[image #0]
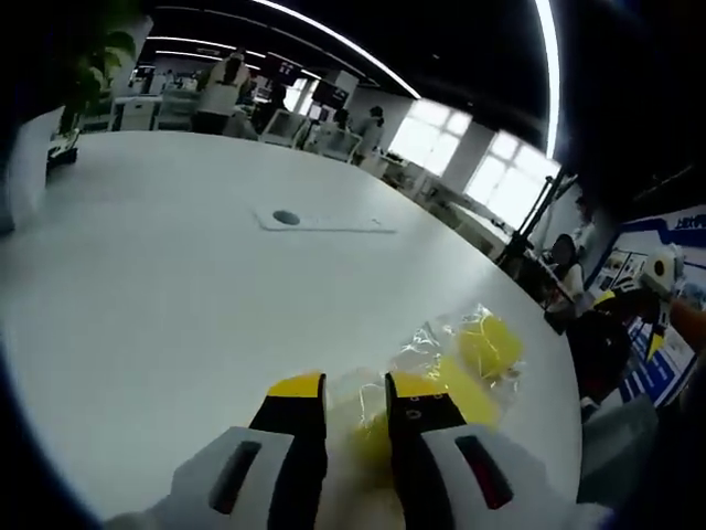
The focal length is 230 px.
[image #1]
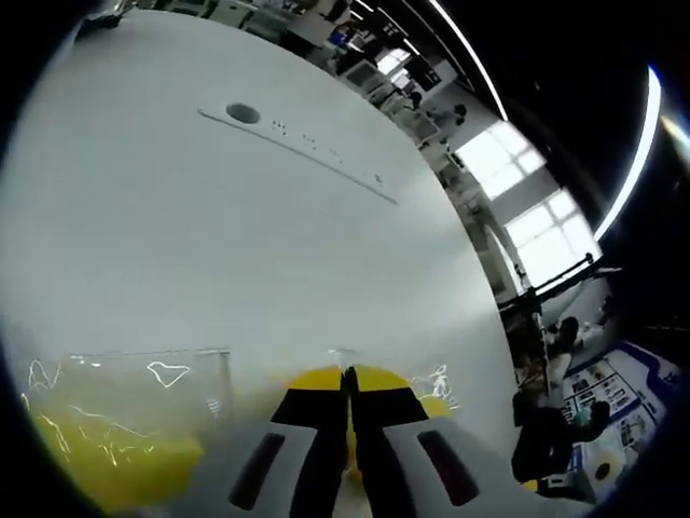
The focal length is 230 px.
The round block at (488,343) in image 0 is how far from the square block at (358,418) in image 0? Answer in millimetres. About 163 mm apart.
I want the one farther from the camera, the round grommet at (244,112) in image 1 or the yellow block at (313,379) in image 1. The round grommet is the more distant one.
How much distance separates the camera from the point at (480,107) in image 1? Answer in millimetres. The camera is 4227 mm from the point at (480,107) in image 1.
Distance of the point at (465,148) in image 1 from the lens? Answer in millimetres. About 4556 mm.
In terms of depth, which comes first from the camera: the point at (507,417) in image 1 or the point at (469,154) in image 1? The nearer one is the point at (507,417) in image 1.
